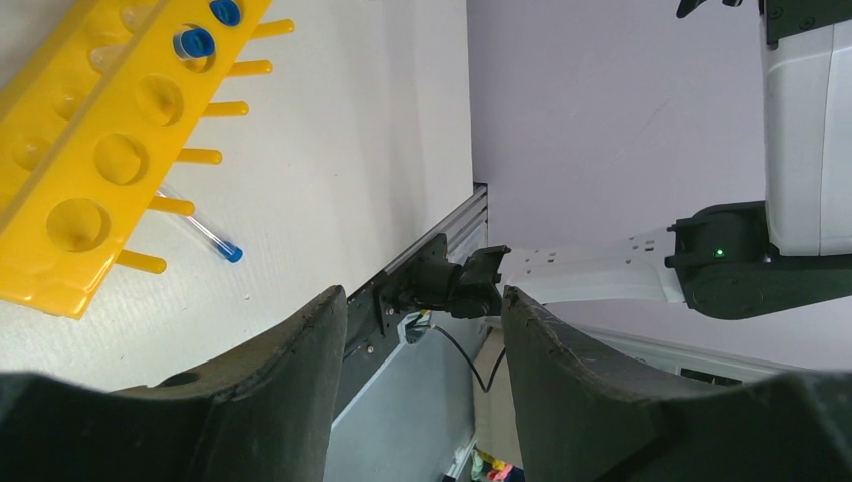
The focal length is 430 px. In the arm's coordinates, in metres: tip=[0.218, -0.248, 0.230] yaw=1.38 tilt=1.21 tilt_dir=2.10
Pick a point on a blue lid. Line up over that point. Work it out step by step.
Blue lid: at (196, 39)
Going straight down, the gripper lands at: (81, 237)
Offset right in the picture ≈ 0.022 m
Offset up in the picture ≈ 0.101 m
Picture right, in the arm's axes = (cos(yaw), sin(yaw)) = (cos(1.38), sin(1.38)) = (0.190, 0.982)
Picture up, in the arm's axes = (-sin(yaw), cos(yaw)) = (-0.982, 0.190)
Move = offset right · picture right + offset up · picture up = 0.022 · (0.190, 0.982) + 0.101 · (-0.982, 0.190) = (-0.095, 0.041) m
New position = tip + move = (0.218, -0.248) + (-0.095, 0.041) = (0.123, -0.207) m
Length of the move = √((-0.095)² + 0.041²) = 0.103 m
Already lined up (within 0.02 m)? 0.103 ≥ 0.02, so no
